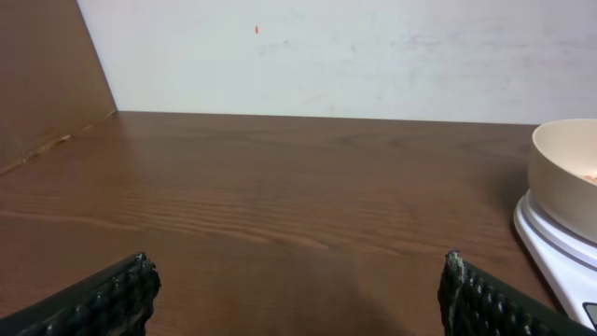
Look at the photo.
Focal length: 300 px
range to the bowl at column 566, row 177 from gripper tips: 26.8 centimeters
